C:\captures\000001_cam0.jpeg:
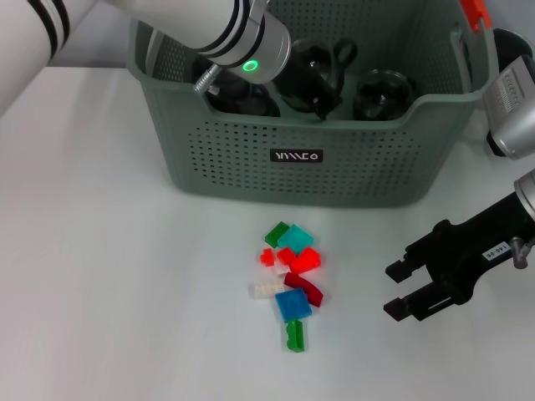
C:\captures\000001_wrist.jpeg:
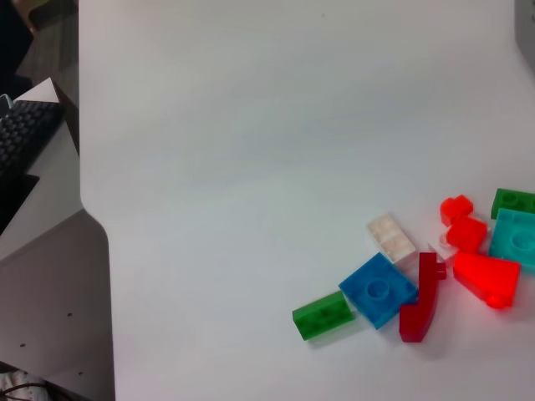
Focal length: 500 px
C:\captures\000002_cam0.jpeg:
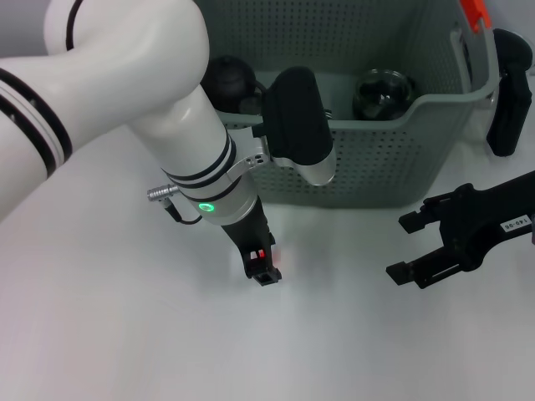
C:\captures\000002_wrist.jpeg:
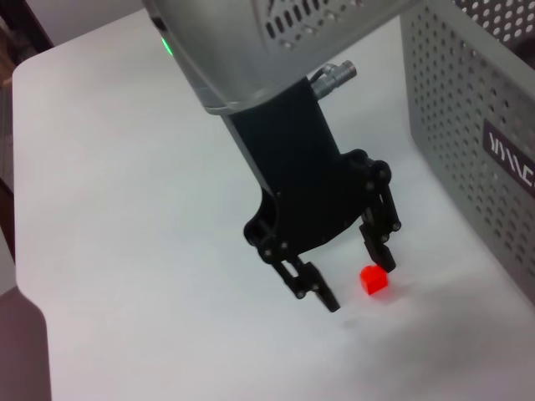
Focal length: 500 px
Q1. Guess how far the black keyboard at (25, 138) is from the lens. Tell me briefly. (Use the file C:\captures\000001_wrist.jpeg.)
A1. Approximately 887 millimeters.

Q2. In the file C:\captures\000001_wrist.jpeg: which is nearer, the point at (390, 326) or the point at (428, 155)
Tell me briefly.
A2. The point at (390, 326) is closest.

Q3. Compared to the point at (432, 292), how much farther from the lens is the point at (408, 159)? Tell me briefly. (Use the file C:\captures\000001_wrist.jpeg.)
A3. By about 65 millimeters.

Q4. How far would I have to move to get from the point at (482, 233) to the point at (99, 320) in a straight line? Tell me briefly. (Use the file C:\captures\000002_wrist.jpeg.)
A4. Roughly 285 millimeters in a straight line.

